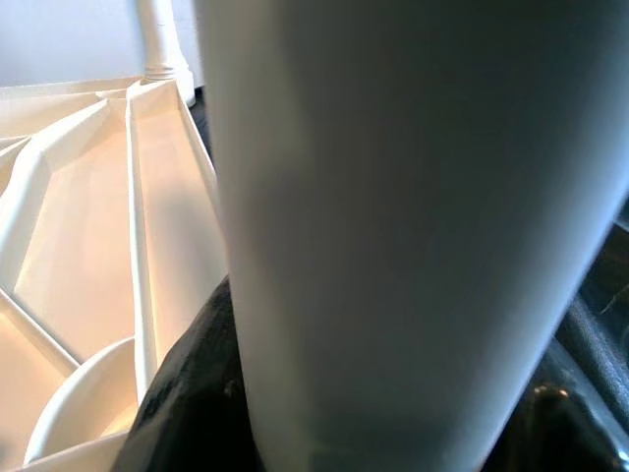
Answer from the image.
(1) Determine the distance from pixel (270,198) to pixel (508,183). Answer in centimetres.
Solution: A straight line from pixel (270,198) to pixel (508,183) would be 2.8 centimeters long.
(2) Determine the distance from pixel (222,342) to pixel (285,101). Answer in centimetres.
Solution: A straight line from pixel (222,342) to pixel (285,101) would be 3.9 centimeters long.
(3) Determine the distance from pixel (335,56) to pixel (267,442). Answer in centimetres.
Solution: A straight line from pixel (335,56) to pixel (267,442) would be 5.5 centimeters long.
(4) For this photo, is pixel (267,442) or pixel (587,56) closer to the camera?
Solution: Out of pixel (267,442) and pixel (587,56), closest to the camera is pixel (587,56).
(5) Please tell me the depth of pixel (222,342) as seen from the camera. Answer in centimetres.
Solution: The camera is separated from pixel (222,342) by 6.3 centimeters.
